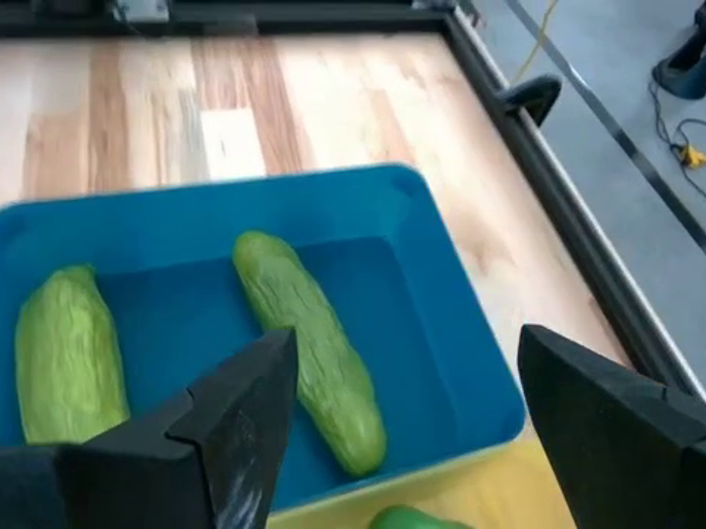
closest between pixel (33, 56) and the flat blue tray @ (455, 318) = The flat blue tray @ (455, 318)
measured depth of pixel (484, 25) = 86.6 inches
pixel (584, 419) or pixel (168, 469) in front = Pixel (168, 469)
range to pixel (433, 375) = 12.3 inches
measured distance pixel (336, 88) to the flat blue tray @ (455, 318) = 10.7 inches
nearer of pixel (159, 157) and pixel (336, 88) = Pixel (159, 157)
